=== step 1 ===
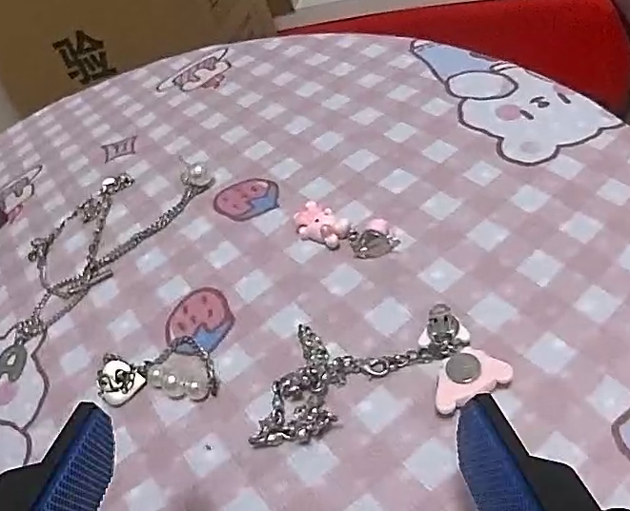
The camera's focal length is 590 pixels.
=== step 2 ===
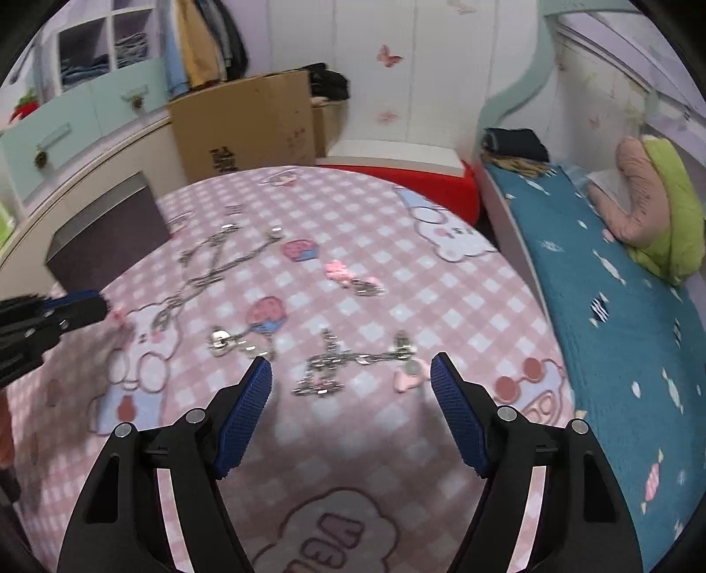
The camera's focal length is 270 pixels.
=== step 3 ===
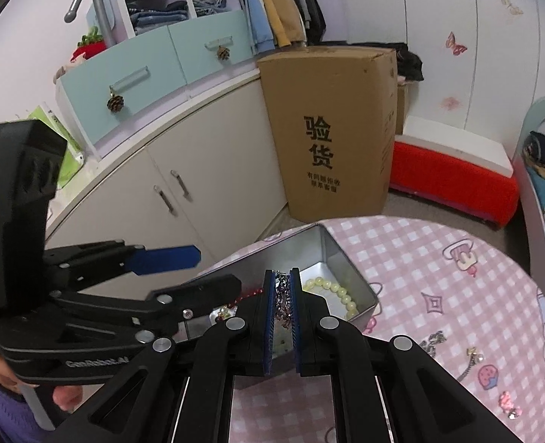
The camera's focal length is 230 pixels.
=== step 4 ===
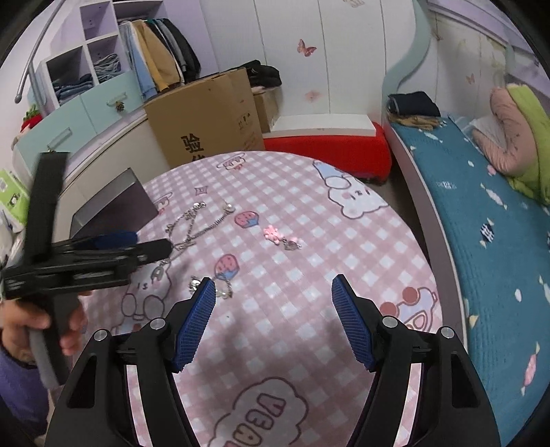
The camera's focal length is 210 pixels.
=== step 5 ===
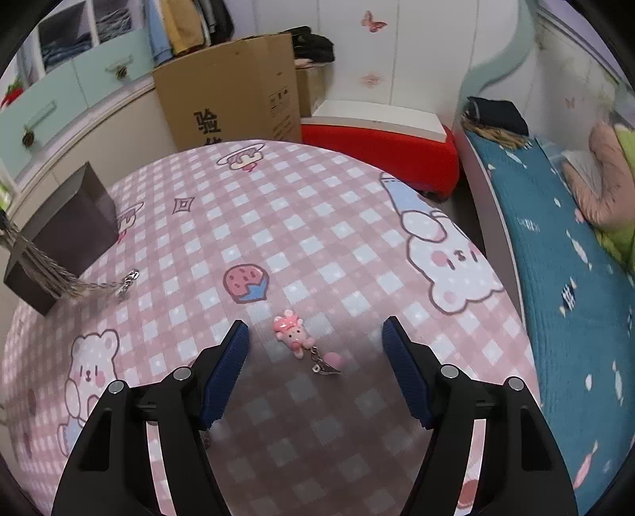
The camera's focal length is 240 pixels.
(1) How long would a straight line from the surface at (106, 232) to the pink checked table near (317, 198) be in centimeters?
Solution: 19.6 centimeters
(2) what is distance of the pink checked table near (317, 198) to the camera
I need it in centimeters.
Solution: 18.2 centimeters
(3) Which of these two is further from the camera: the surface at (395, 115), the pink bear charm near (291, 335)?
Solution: the surface at (395, 115)
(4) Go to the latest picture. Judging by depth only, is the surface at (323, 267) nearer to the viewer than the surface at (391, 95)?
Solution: yes
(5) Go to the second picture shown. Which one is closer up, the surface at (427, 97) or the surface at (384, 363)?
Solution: the surface at (384, 363)
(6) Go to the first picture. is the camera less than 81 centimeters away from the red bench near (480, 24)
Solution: no
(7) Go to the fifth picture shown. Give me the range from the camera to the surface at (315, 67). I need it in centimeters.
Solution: 89.5 centimeters
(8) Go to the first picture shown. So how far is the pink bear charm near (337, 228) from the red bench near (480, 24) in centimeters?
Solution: 109.6 centimeters
